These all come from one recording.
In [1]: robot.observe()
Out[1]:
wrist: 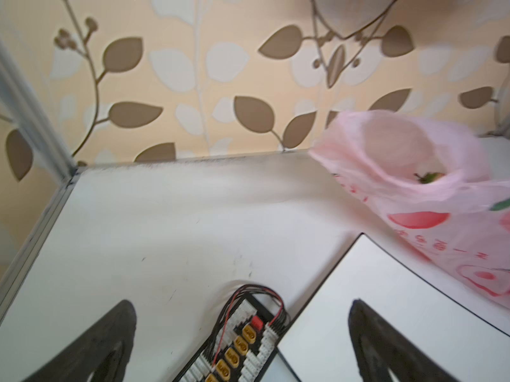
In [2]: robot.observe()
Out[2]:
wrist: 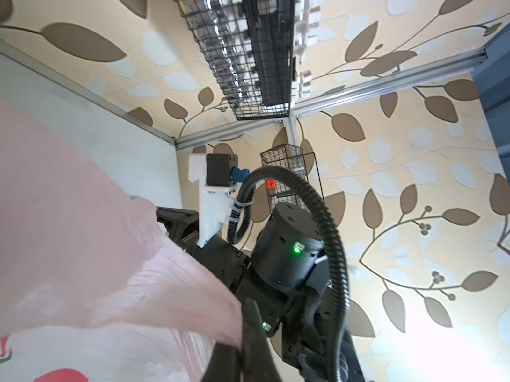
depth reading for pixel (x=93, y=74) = 0.411m
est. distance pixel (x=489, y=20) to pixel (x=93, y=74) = 0.863m
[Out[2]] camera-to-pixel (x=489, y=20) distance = 0.504m
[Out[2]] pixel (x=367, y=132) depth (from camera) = 0.675m
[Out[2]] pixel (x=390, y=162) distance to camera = 0.657m
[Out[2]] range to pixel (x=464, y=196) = 0.612m
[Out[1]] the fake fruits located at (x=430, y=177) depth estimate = 0.227m
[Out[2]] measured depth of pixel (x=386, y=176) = 0.655m
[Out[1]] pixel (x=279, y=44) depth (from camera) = 0.403m
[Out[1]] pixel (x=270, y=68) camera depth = 0.426m
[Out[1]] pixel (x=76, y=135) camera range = 0.429m
